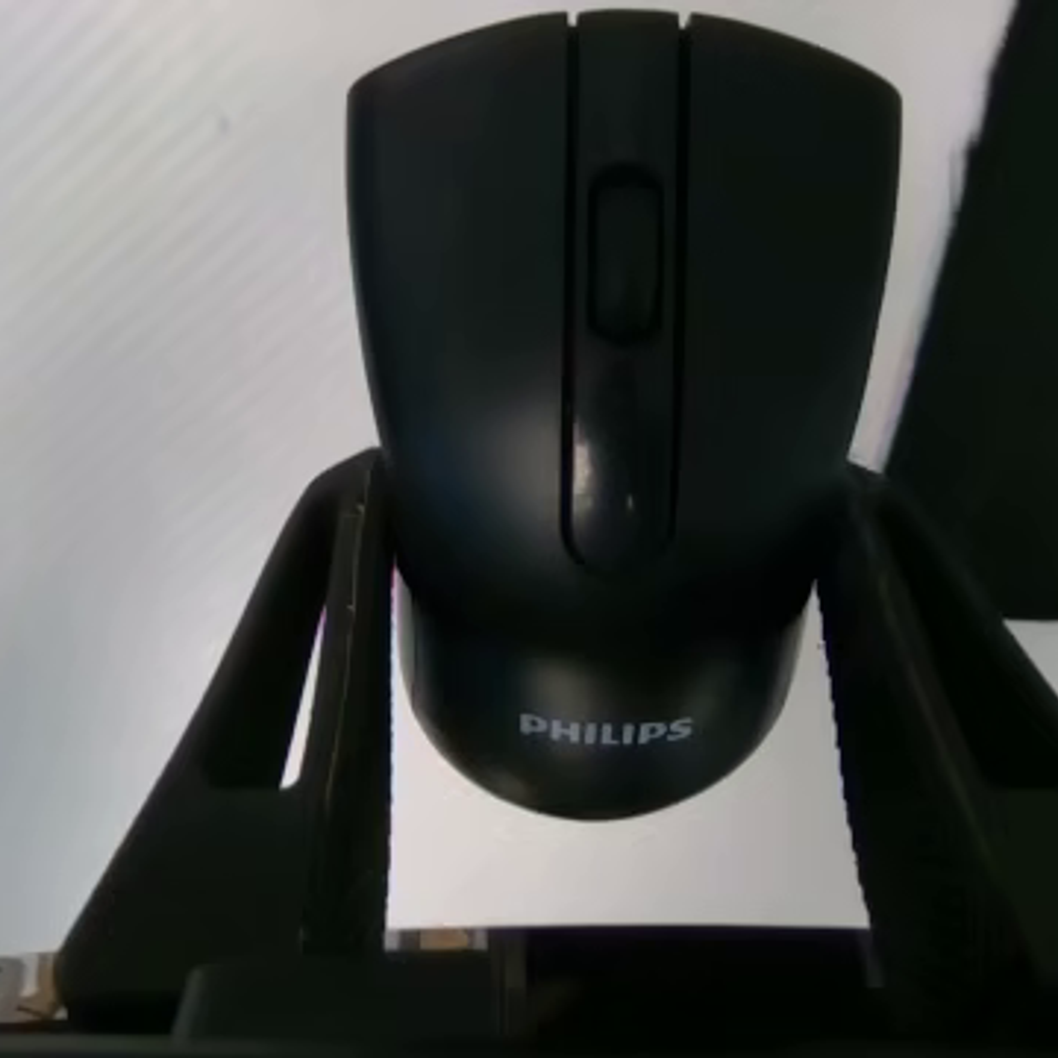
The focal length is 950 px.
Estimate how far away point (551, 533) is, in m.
0.10
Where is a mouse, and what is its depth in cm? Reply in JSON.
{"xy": [627, 163], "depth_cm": 8.9}
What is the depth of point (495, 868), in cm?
27.5
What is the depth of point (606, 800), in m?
0.11
